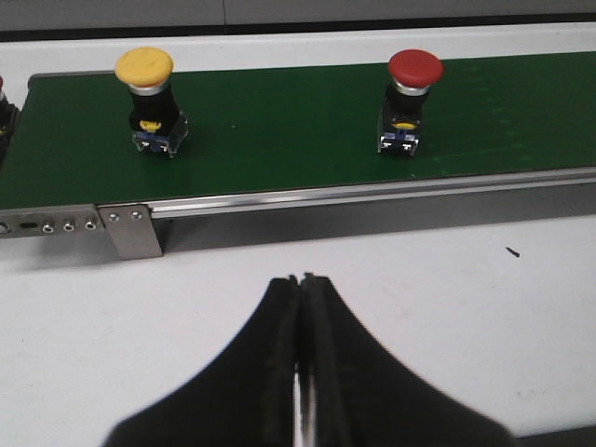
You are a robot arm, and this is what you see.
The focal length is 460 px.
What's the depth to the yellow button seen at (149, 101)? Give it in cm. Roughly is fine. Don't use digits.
Thirty-two centimetres
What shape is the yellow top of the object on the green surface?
The yellow top is round.
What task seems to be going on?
No clear task can be seen, though the gripper may be about to work with the items near the green surface.
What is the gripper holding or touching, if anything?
The gripper does not appear to be holding or touching anything.
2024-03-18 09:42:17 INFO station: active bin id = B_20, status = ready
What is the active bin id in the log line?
The active bin id is B_20.
